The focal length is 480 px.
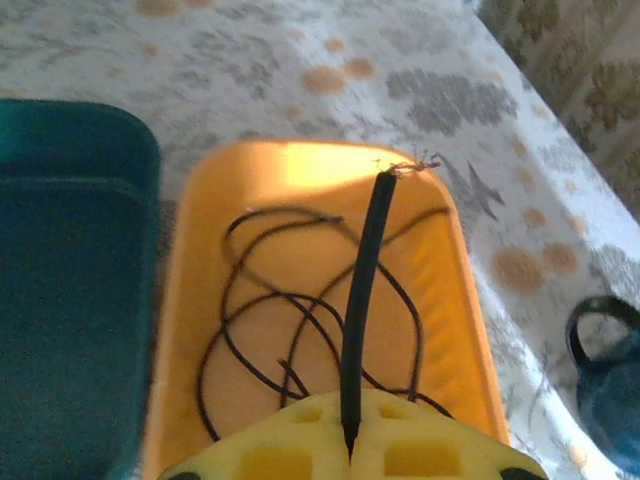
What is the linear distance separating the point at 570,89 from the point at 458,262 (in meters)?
0.345

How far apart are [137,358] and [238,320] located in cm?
8.7

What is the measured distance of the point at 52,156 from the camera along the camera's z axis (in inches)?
12.82

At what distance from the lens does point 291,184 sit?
1.102 ft

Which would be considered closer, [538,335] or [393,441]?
[393,441]

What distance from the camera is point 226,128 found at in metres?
0.392

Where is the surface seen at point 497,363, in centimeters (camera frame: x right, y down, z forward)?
(11.7, 8.1, 31.3)

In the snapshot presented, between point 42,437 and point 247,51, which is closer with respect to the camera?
point 42,437

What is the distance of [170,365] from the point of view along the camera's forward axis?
0.226 meters

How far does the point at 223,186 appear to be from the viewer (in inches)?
12.17

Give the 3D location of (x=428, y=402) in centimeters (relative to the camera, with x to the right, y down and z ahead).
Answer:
(6.5, 9.7, 28.6)

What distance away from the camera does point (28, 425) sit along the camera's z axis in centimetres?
25.9

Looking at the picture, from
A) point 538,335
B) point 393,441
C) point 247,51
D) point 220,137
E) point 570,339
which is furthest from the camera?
point 247,51

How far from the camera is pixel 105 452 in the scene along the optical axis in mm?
256

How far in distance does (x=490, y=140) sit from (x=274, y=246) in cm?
22.6

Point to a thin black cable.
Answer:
(366, 260)

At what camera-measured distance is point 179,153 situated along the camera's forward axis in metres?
0.373

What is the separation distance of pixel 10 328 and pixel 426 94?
0.374m
